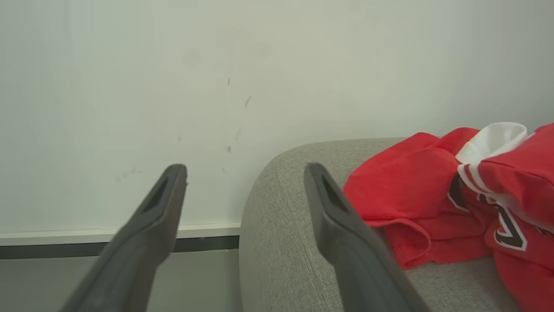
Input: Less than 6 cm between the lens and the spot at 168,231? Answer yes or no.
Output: no
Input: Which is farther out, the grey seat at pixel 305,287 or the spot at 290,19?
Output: the spot at 290,19
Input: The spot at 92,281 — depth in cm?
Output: 6.0 cm
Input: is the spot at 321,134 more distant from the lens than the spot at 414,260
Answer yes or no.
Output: yes
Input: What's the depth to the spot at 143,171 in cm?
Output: 52.4 cm
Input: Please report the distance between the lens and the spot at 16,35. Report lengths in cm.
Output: 38.8 cm
